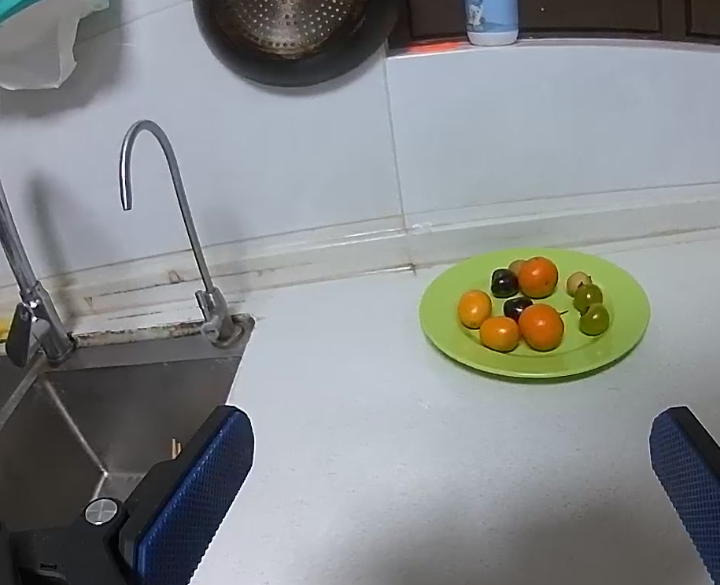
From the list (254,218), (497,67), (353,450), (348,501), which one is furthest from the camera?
(254,218)

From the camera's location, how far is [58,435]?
437 mm

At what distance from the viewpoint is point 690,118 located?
0.469 m

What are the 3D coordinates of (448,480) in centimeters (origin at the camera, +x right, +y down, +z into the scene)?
(5.6, 12.7, 30.6)

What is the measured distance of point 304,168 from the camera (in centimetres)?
53.9

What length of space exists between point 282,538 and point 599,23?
63.7 cm

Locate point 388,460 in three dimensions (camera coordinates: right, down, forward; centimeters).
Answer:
(1.7, 12.0, 33.1)

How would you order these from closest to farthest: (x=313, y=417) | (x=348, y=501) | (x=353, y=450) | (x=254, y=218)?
(x=348, y=501), (x=353, y=450), (x=313, y=417), (x=254, y=218)

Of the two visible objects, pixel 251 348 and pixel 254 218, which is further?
pixel 254 218

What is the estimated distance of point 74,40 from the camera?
422mm

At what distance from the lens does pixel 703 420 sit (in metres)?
0.283

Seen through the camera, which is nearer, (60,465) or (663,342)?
(663,342)

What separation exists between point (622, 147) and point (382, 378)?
393 mm

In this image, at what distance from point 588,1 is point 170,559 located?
2.126ft

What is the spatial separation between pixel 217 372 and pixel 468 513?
0.979ft

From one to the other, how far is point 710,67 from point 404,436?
1.830ft

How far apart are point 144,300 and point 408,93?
1.411ft

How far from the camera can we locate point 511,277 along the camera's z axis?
1.520 ft

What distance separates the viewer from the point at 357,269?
58.3cm

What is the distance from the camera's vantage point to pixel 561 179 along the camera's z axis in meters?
0.526

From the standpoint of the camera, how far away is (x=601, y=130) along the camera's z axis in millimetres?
492

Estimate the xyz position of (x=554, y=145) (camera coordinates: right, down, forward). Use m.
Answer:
(0.220, -0.171, 0.506)
